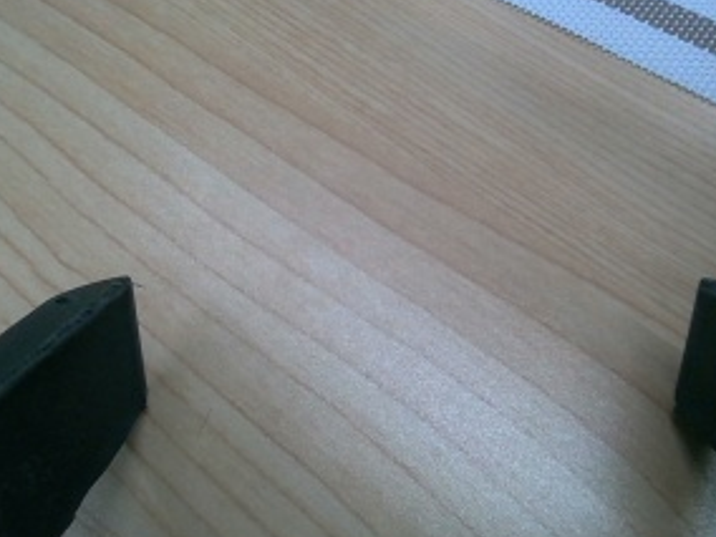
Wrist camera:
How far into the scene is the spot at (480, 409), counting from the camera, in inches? 3.8in
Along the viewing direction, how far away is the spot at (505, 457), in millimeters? 93mm
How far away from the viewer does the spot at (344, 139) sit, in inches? 4.8in
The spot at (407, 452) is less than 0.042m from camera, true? No
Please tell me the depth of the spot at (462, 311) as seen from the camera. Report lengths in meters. 0.104m
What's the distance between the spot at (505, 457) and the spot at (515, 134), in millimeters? 69mm
